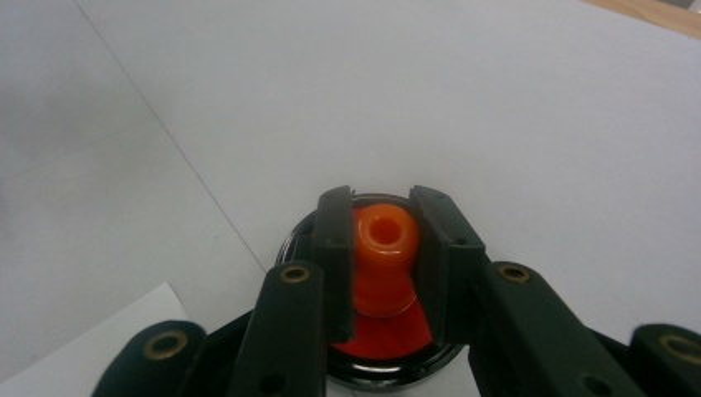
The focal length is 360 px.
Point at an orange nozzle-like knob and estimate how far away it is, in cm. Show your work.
Pixel: (386, 225)
Edges: (386, 204), (386, 315)
Apparent size = 315 - 204 = 111 px
True size ≈ 3.0 cm
Depth = focal length · true size / apparent size = 360 · 3.0 / 111 = 9.7 cm
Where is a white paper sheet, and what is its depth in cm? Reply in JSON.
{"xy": [65, 376], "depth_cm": 11.2}
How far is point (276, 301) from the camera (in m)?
0.063
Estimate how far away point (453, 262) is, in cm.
7.5
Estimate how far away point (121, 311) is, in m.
0.124
